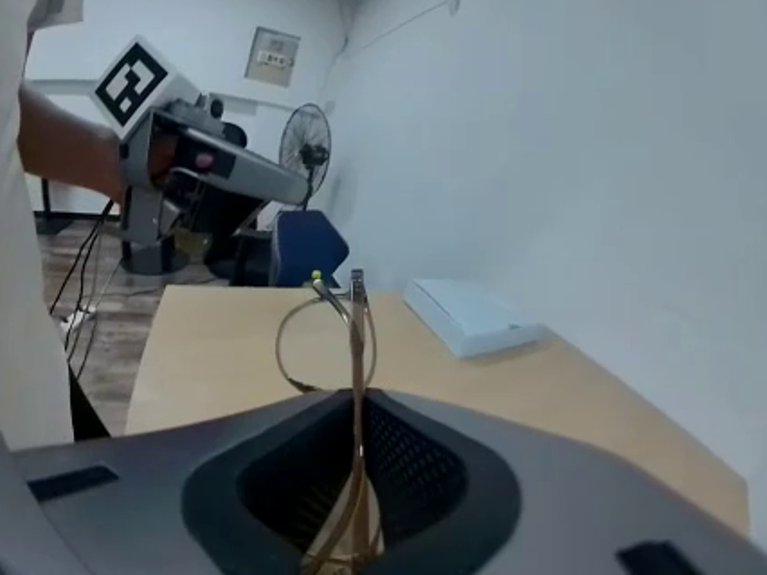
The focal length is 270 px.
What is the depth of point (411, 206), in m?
1.41
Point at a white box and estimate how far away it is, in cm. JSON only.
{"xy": [474, 312], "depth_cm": 60.5}
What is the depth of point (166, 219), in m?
0.17
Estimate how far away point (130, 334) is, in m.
1.13
